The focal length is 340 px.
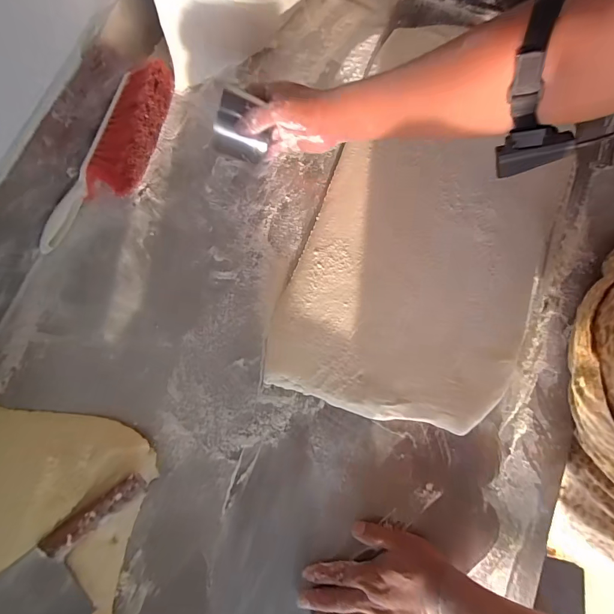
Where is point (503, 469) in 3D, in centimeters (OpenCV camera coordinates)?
(26.0, 21.4, 45.6)

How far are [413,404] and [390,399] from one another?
3.0cm

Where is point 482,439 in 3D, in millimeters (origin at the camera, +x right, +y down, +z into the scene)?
(237, 179, 464)

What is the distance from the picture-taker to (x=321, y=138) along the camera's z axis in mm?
444

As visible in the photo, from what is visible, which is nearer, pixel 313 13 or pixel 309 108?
pixel 309 108

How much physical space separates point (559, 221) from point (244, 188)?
48.4 centimetres

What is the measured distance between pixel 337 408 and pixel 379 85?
0.394 metres

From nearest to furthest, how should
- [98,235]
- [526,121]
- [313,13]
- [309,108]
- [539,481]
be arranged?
[526,121] → [309,108] → [539,481] → [98,235] → [313,13]

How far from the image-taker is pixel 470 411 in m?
0.452

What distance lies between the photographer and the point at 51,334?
0.500 m

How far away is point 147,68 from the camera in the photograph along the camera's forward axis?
526 millimetres

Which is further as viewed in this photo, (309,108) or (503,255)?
(503,255)

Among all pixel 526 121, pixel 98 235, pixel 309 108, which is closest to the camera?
pixel 526 121

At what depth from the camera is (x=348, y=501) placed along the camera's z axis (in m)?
0.443

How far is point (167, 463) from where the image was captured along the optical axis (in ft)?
1.513

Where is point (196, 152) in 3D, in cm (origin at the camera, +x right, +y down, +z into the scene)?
(-17.8, -25.0, 55.7)

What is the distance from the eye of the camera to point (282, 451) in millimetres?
458

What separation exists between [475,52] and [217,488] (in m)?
0.574

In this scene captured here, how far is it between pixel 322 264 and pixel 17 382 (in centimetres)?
46.2

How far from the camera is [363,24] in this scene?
0.596 m

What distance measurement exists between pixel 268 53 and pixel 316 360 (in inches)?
20.94

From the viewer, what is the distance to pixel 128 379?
487 millimetres
